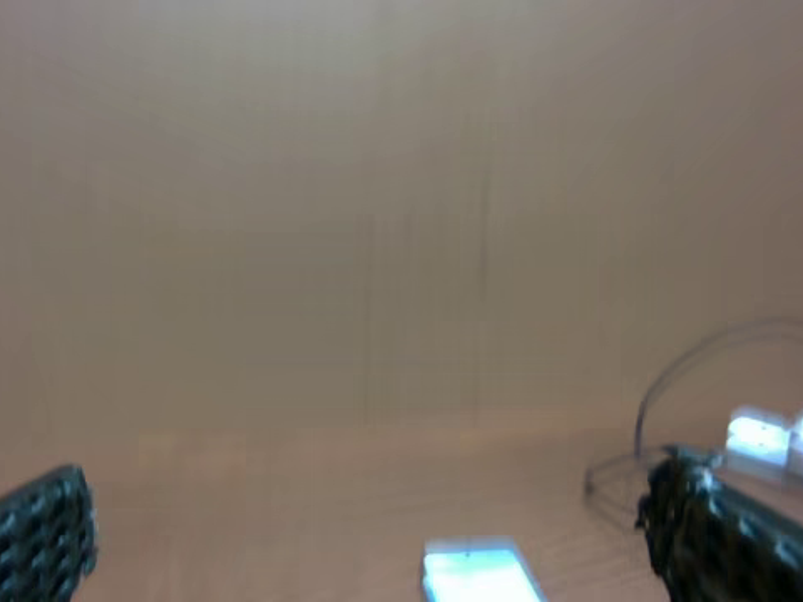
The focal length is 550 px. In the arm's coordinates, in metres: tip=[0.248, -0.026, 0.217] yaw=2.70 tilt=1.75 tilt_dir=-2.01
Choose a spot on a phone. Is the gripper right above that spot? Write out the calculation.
Phone: at (477, 571)
Going straight down, the gripper lands: below the image
Gap right in the image ~ 0.101 m
Gap up in the image ~ 0.250 m
Image right, in the arm's axes = (cos(yaw), sin(yaw)) = (cos(2.70), sin(2.70)) = (-0.904, 0.427)
Image up, in the arm's axes = (-sin(yaw), cos(yaw)) = (-0.427, -0.904)
Move = gap right * image right + gap up * image up = 0.101 * (-0.904, 0.427) + 0.250 * (-0.427, -0.904) = (-0.198, -0.183) m
Goal = tip + move = (0.248, -0.026) + (-0.198, -0.183) = (0.050, -0.209) m
Length of the move = sqrt((-0.198)**2 + (-0.183)**2) = 0.270 m
Lined up (within 0.02 m)? 0.270 >= 0.02, so no
